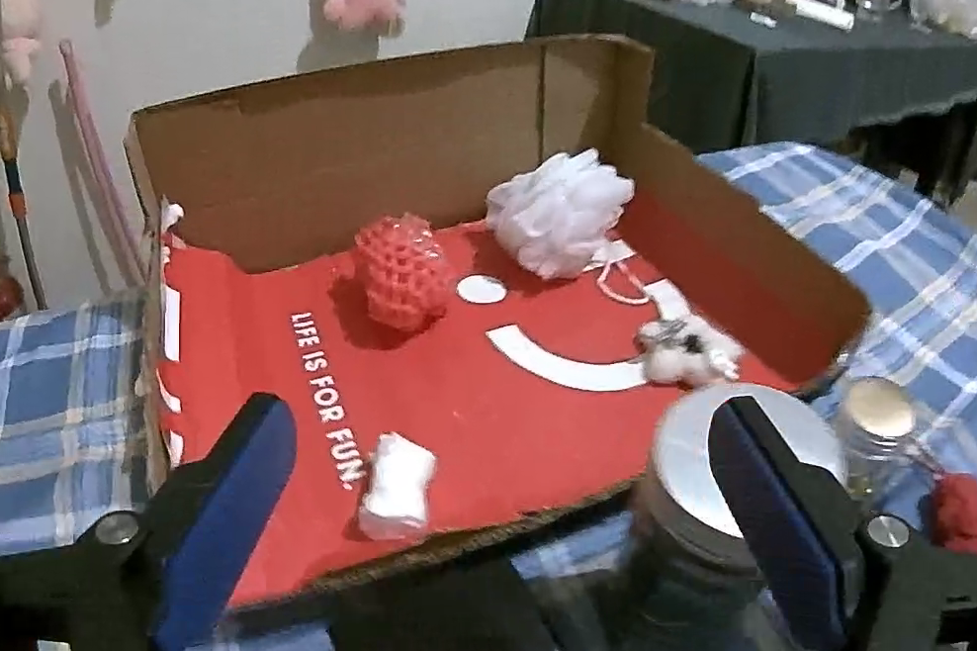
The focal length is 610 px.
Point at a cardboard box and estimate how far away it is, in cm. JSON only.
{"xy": [275, 173], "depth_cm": 38.2}
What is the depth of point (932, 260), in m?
0.435
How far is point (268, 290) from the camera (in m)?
0.398
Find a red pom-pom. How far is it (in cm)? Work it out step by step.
Location: (401, 266)
Edges: (362, 285), (446, 260)
Span in the image = sqrt((446 - 362)**2 + (285 - 260)**2) = 88 px
Real span ~ 5.1 cm
Depth = focal length * real span / span in the image = 610 * 5.1 / 88 = 35.4 cm
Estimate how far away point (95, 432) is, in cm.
28.3
